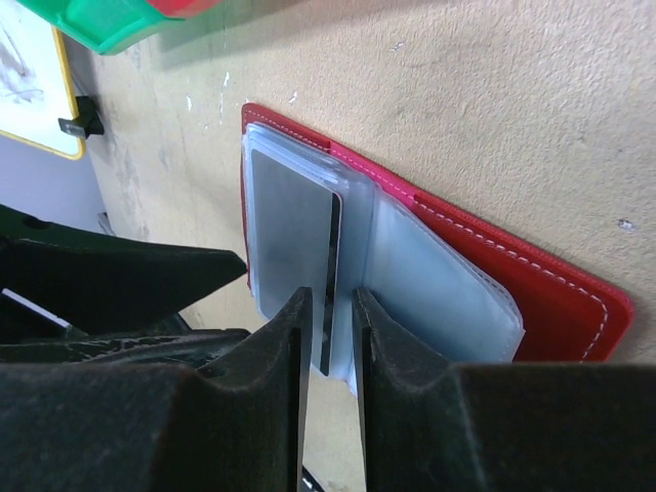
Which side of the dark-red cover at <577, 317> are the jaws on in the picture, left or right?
left
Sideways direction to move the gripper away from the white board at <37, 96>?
right
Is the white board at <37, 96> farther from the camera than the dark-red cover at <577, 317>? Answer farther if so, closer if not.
farther
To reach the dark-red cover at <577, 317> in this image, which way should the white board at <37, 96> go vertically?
down
